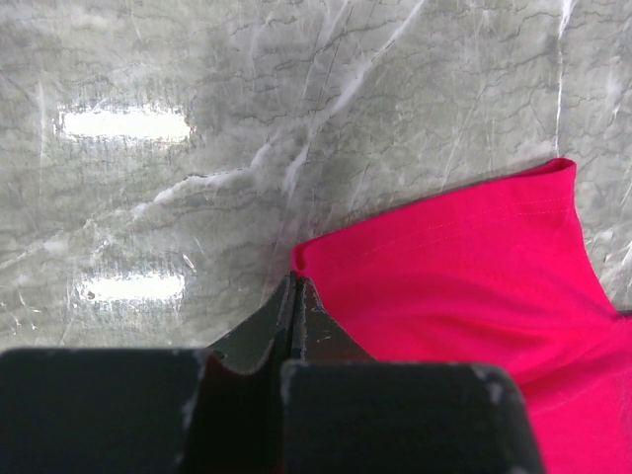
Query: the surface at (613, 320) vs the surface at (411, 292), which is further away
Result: From the camera's viewpoint, the farther of the surface at (613, 320) and the surface at (411, 292) is the surface at (613, 320).
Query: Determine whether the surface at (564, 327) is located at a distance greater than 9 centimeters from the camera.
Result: yep
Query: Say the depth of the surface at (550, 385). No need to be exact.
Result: Judging by eye, the surface at (550, 385) is 23 centimeters from the camera.
